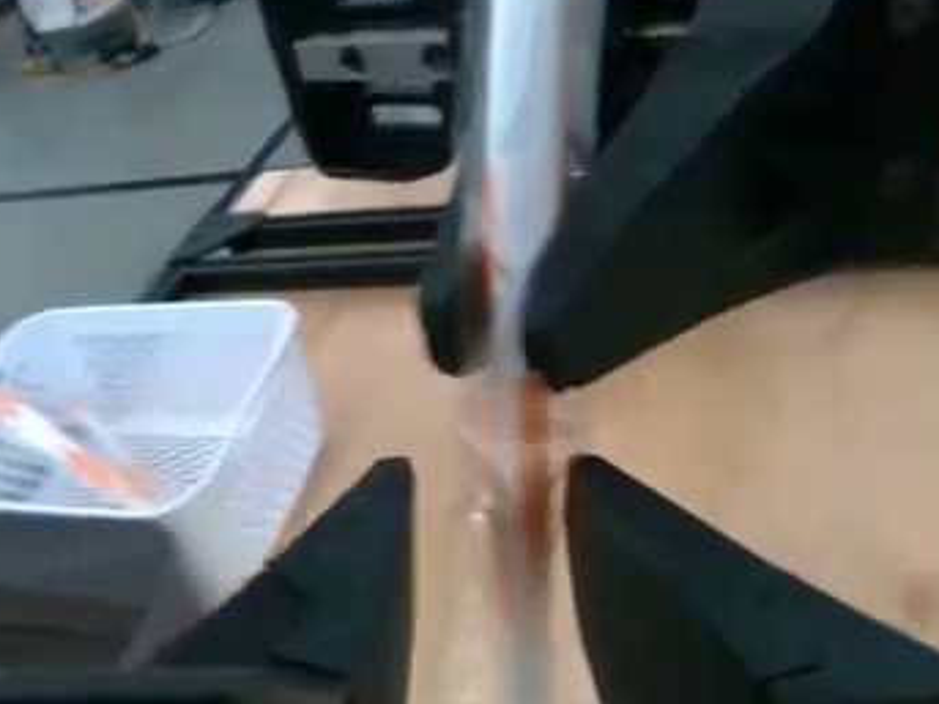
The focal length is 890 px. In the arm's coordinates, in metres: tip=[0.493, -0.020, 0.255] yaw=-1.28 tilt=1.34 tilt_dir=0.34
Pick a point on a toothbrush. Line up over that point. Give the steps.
Toothbrush: at (518, 157)
Going straight down, the gripper lands at: (483, 486)
Offset right in the picture ~ 0.011 m
Offset up in the picture ~ 0.012 m
Picture right, in the arm's axes = (cos(yaw), sin(yaw)) = (cos(-1.28), sin(-1.28)) = (0.287, -0.958)
Picture up, in the arm's axes = (-sin(yaw), cos(yaw)) = (0.958, 0.287)
Move = offset right * picture right + offset up * picture up = 0.011 * (0.287, -0.958) + 0.012 * (0.958, 0.287) = (0.015, -0.007) m
New position = tip + move = (0.493, -0.020) + (0.015, -0.007) = (0.508, -0.027) m
Distance to move = sqrt(0.015**2 + (-0.007)**2) = 0.017 m
Lined up before moving (within 0.02 m)? 0.017 < 0.02, so yes
